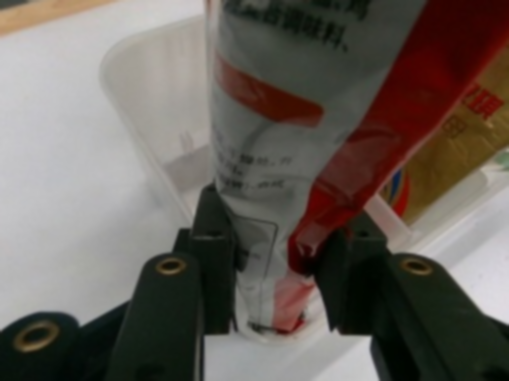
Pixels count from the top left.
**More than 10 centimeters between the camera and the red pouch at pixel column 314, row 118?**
no

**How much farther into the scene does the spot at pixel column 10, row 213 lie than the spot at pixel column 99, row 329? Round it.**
14 centimeters

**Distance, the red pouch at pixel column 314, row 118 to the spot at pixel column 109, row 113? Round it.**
23 centimeters

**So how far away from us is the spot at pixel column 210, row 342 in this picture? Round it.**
19 centimeters

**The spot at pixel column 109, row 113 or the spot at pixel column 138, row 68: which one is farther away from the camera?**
the spot at pixel column 109, row 113

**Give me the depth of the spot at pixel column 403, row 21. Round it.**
4 centimeters

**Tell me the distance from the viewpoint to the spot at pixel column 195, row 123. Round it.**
22 centimeters

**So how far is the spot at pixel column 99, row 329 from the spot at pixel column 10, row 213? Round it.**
18 centimeters

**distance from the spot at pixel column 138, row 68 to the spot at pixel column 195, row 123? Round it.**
6 centimeters

